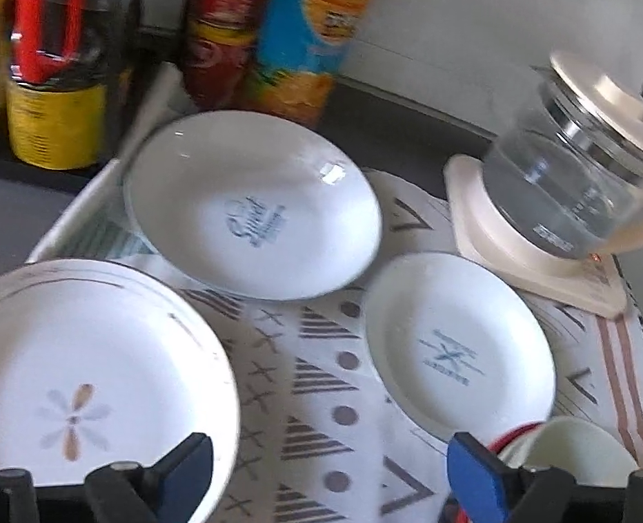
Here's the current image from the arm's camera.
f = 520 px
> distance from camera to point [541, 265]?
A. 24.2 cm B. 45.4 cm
B
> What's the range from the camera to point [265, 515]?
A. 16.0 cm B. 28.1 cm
B
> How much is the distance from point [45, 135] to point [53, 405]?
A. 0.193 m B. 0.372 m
A
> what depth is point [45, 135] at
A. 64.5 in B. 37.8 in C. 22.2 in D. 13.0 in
D
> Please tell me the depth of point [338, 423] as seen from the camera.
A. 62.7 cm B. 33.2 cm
B
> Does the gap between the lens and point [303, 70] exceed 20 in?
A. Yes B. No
B
